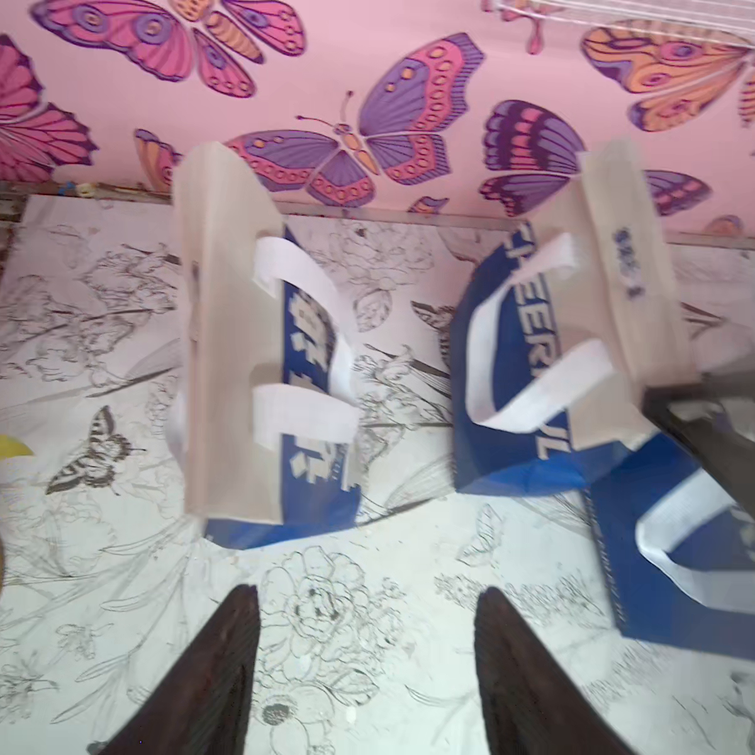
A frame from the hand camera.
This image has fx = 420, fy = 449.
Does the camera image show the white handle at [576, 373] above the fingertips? Yep
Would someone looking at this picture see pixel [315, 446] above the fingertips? Yep
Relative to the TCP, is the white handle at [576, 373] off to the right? Yep
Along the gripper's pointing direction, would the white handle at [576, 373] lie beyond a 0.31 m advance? Nope
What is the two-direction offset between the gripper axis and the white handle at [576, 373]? 0.144 m right, then 0.046 m down
